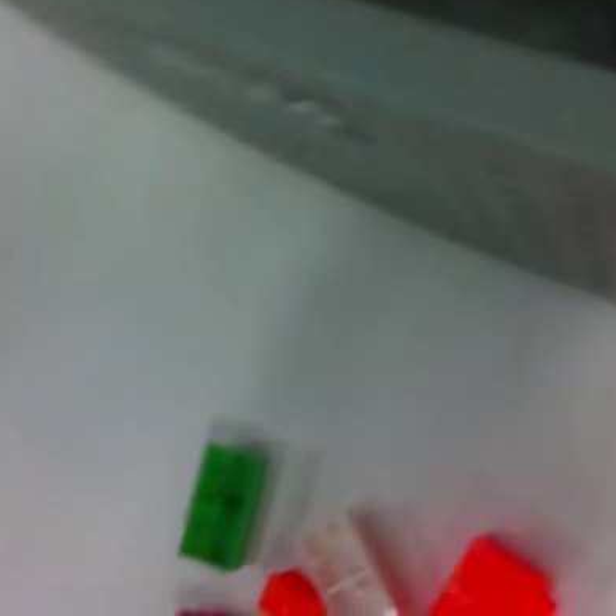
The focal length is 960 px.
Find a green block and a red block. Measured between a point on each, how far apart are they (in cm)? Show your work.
Green block: at (234, 472), depth ≈ 26.4 cm
Red block: at (491, 583), depth ≈ 22.9 cm
Offset in the image plane ≈ 6.3 cm
Depth offset = 26.4 - 22.9 = 3.5 cm
Total distance = √(offset in the image plane² + depth offset²) = √(6.3² + 3.5²) = 7.2 cm
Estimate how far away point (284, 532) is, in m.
0.26
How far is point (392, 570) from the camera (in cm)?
24.7
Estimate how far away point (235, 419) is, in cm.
27.2
